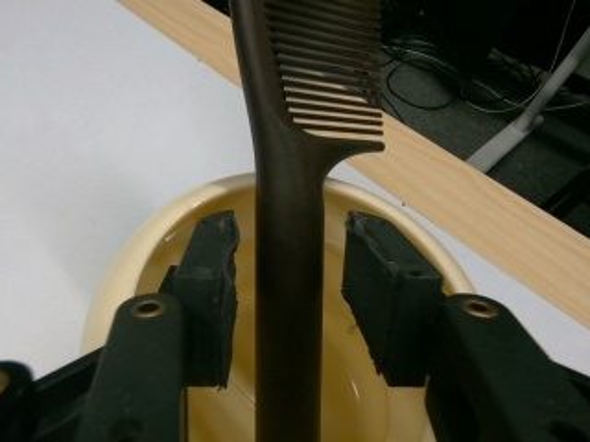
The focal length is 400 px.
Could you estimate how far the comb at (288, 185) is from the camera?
It's roughly 9.6 centimeters from the lens.

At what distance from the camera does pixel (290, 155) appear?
Looks like 9.6 centimeters.

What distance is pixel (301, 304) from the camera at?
Close to 9.3 centimeters.

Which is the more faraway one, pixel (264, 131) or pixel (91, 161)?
Pixel (91, 161) is deeper.

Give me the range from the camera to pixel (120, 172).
Close to 23.6 centimeters.

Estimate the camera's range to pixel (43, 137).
Its depth is about 24.2 centimeters.

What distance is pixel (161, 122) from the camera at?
I'd say 26.8 centimeters.

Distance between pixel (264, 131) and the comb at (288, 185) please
I'd say 1.5 centimeters.

